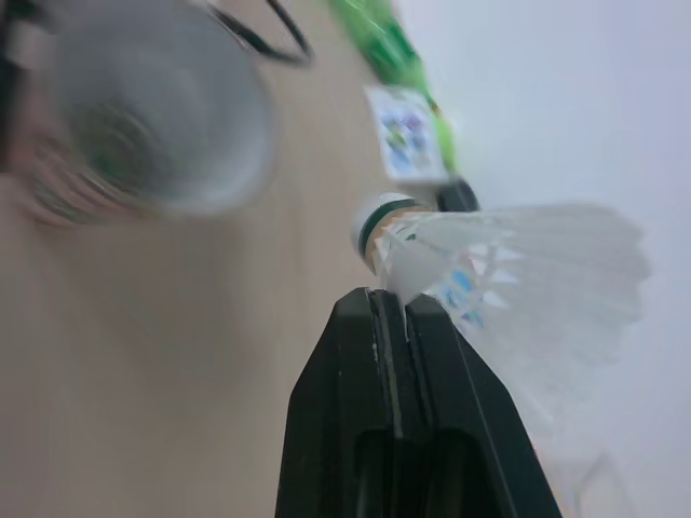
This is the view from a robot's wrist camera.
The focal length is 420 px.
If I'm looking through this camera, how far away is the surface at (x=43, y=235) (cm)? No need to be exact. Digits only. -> 20
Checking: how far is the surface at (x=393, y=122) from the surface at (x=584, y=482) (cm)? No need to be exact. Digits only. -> 45
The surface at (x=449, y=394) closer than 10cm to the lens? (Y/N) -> Y
